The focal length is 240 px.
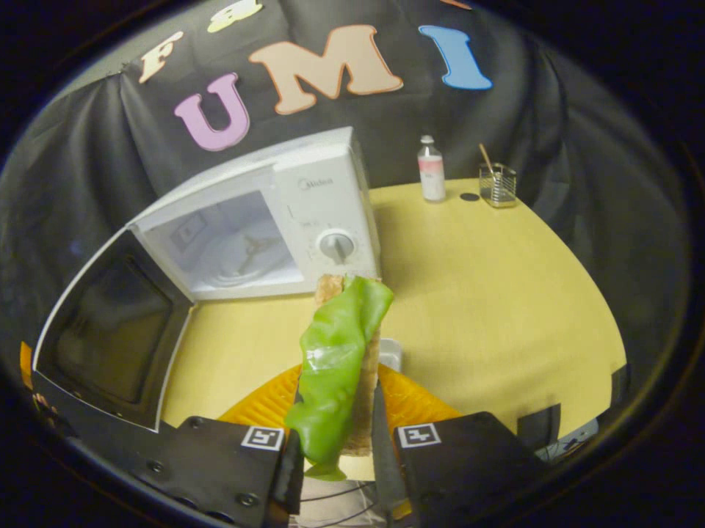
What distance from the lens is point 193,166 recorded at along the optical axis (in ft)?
2.082

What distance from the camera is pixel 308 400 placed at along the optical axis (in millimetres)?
83

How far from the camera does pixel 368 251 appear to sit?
288mm

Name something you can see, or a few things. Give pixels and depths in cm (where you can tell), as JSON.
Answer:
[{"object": "wire holder", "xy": [497, 183]}, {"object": "white plate", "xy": [388, 356]}, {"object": "sandwich", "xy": [338, 367], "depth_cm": 9.5}, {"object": "small bottle", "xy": [430, 169], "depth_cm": 50.0}, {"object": "white microwave oven", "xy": [275, 220]}, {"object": "yellow table", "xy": [496, 293], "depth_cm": 30.9}]

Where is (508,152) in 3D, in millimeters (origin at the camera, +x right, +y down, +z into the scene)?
(482, -385, 526)

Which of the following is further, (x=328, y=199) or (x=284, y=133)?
(x=284, y=133)

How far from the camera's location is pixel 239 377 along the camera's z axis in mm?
277

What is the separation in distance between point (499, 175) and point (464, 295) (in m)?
0.376

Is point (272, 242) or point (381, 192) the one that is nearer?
point (272, 242)

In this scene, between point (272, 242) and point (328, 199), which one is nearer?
point (328, 199)

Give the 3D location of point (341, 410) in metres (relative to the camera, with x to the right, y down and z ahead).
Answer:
(-0.003, 0.068, 0.080)

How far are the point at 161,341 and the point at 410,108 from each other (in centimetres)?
80.5

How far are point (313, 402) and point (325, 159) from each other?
214 millimetres

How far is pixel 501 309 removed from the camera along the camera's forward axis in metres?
0.285

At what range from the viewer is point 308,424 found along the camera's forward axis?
0.231 feet

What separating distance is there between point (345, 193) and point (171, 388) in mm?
439

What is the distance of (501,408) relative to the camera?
6.92 inches

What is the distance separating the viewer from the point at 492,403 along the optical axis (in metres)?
0.186
